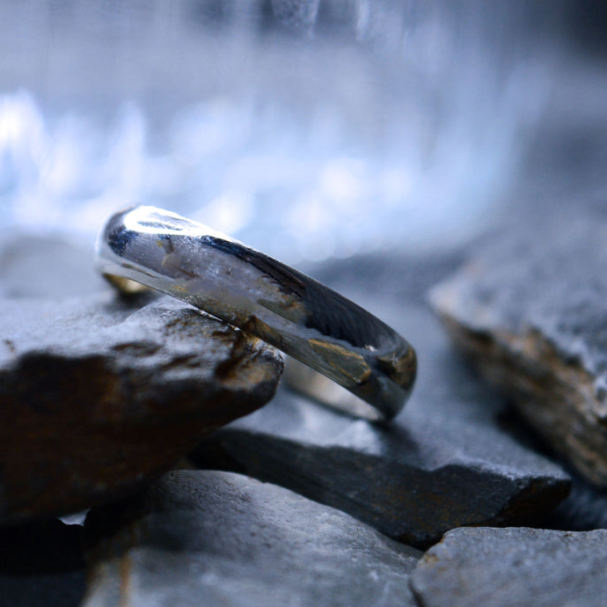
Q: Figure out the length of the silver ring near <265, 307>. Answer in inches.
A: 0.9 in
